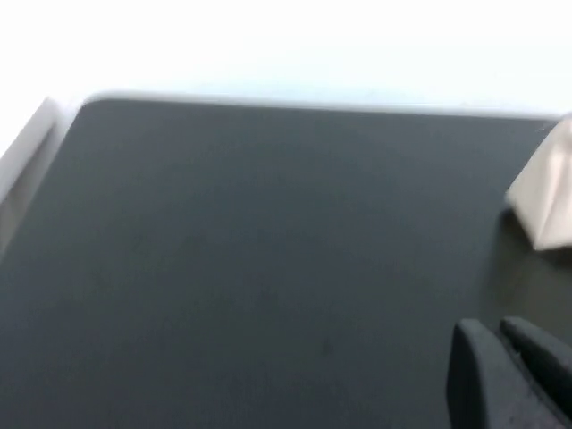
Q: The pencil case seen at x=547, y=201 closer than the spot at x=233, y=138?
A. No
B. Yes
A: B
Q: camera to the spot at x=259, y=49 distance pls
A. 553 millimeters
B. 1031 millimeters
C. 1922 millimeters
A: A
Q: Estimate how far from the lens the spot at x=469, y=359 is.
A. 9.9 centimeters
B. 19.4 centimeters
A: A
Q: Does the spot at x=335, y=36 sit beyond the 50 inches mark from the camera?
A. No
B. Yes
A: A
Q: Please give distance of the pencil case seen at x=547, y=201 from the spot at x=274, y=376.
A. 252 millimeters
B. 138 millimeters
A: A
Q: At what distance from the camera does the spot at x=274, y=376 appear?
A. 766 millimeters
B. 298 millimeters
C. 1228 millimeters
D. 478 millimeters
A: B
